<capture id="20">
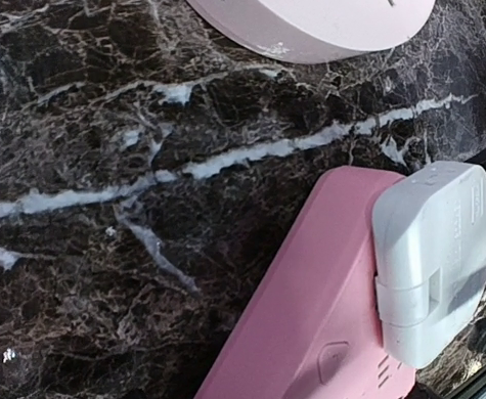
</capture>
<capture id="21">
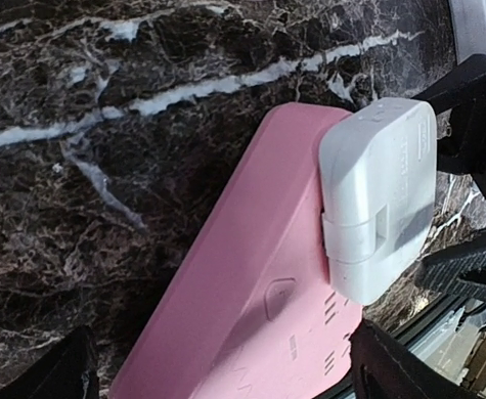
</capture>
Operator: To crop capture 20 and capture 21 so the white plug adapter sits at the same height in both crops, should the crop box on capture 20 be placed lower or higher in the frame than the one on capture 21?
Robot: lower
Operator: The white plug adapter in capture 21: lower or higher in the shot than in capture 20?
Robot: higher
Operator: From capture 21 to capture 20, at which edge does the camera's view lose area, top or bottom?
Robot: bottom
